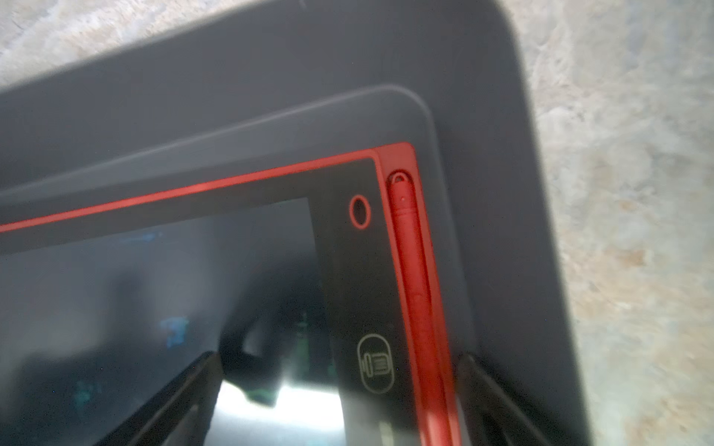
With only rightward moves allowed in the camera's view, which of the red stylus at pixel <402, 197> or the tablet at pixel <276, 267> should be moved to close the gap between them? the tablet
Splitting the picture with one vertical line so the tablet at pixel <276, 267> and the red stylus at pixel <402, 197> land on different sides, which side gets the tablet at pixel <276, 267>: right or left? left
